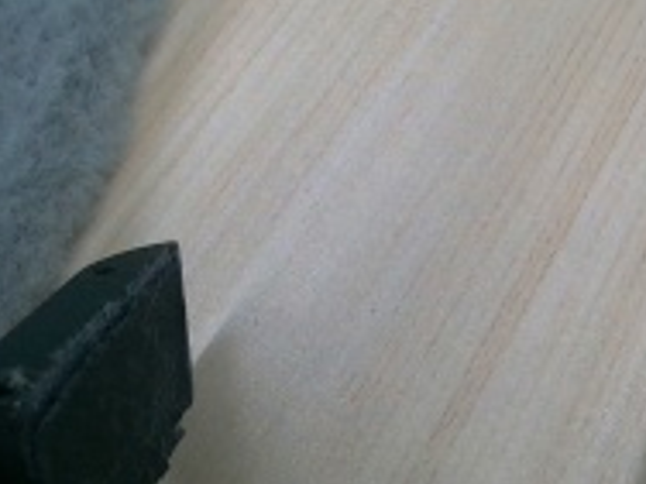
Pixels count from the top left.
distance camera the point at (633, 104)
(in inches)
approx. 4.8 inches
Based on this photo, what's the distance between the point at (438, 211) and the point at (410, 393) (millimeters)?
approx. 30 millimeters
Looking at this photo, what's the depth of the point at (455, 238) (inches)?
approx. 4.5 inches
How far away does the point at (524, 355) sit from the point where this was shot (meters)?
approx. 0.104 meters
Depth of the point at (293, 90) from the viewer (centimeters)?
approx. 13.0 centimeters
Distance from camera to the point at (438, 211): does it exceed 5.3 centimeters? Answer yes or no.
yes
